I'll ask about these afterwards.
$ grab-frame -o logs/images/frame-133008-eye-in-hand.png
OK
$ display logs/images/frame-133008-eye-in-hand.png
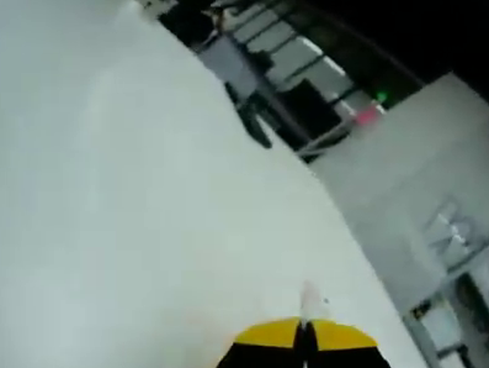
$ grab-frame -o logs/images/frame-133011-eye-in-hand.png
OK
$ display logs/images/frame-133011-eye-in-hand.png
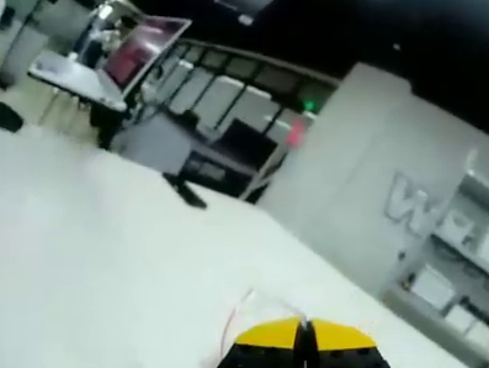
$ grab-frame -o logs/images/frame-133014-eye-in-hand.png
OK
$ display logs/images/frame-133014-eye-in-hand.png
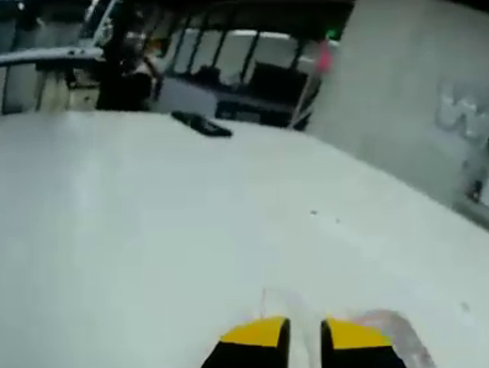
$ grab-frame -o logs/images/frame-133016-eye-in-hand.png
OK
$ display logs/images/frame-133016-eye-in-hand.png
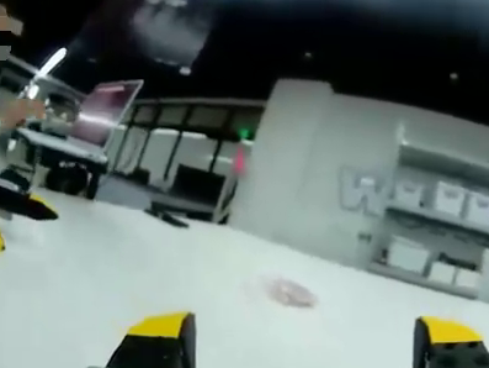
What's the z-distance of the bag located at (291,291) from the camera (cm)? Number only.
46

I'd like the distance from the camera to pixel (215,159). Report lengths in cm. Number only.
422

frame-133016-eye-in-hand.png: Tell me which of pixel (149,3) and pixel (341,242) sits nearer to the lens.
pixel (149,3)

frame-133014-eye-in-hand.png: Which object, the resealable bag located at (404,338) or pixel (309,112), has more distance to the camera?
pixel (309,112)

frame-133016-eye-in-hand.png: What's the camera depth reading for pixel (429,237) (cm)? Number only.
205

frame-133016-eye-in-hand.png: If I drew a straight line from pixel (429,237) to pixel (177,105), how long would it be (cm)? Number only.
485

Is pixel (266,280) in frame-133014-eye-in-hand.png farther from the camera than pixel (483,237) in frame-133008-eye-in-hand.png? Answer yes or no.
no

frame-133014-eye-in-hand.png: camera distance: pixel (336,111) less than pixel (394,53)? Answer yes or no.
no

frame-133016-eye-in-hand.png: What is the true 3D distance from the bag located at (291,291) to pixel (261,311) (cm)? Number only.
14

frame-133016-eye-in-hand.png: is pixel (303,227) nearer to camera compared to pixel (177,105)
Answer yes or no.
yes

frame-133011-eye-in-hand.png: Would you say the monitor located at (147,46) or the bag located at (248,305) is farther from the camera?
monitor

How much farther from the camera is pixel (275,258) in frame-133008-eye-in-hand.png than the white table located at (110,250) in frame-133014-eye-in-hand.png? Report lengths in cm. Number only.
6

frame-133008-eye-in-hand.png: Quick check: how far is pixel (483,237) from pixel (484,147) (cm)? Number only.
95

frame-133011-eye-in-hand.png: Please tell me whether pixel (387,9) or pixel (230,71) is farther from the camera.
pixel (230,71)

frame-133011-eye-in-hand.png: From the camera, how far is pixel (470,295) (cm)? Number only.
151

